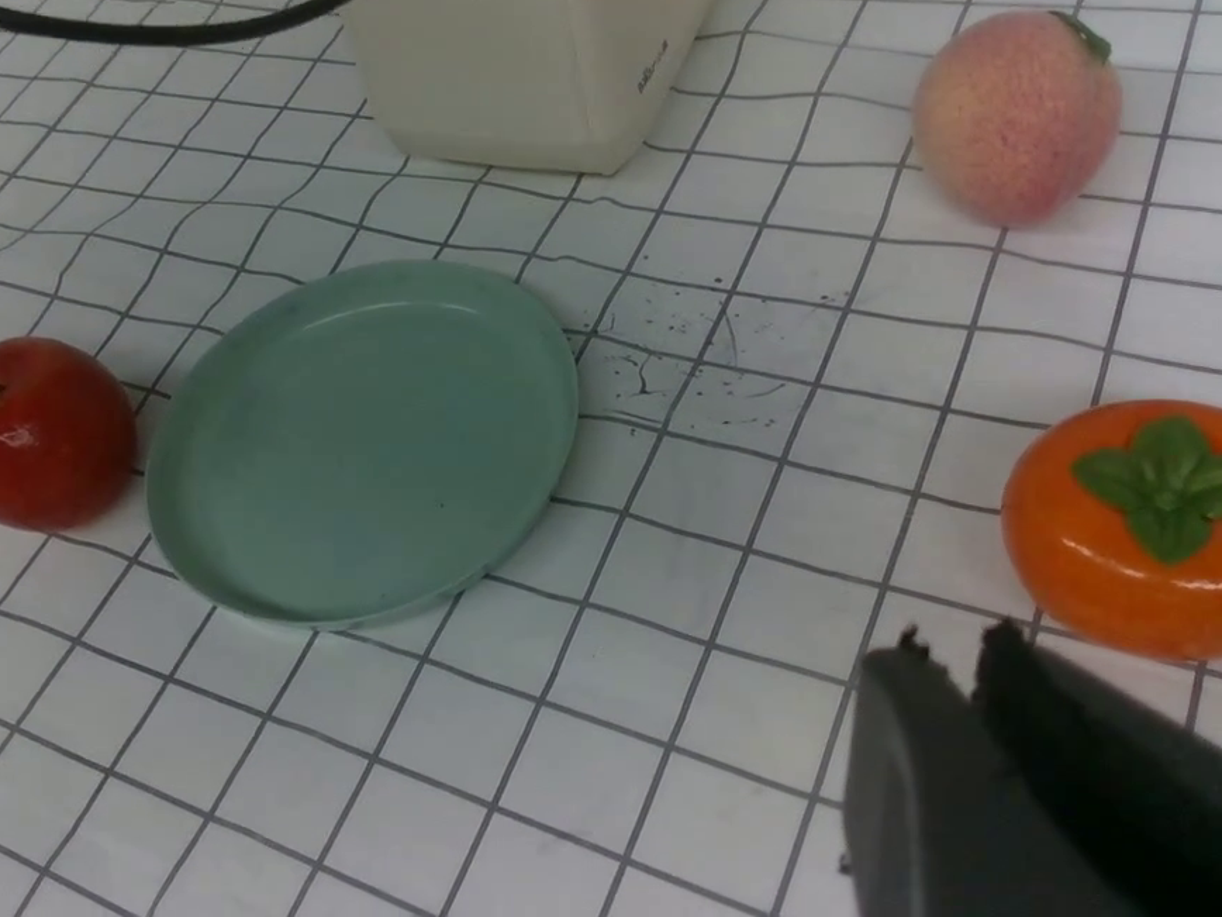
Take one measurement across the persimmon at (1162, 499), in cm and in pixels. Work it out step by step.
Physical size ≈ 7.8 cm
Edge pixels: (1162, 400), (1162, 657)
Apparent size = 657 − 400 = 257 px
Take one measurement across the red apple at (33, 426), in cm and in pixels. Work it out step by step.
Physical size ≈ 8.1 cm
Edge pixels: (33, 337), (33, 528)
Apparent size = 528 − 337 = 191 px
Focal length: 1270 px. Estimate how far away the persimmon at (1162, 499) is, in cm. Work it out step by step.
Depth = focal length × physical size ÷ apparent size = 1270 × 7.8 ÷ 257 = 38.5 cm
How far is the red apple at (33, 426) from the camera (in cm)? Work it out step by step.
Depth = focal length × physical size ÷ apparent size = 1270 × 8.1 ÷ 191 = 53.9 cm
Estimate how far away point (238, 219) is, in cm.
66.1
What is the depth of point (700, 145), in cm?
59.9
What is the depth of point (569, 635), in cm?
46.0
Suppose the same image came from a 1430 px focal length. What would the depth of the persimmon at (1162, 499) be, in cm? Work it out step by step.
Depth = focal length × physical size ÷ apparent size = 1430 × 7.8 ÷ 257 = 43.4 cm
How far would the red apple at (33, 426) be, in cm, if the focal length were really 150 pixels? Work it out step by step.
Depth = focal length × physical size ÷ apparent size = 150 × 8.1 ÷ 191 = 6.4 cm
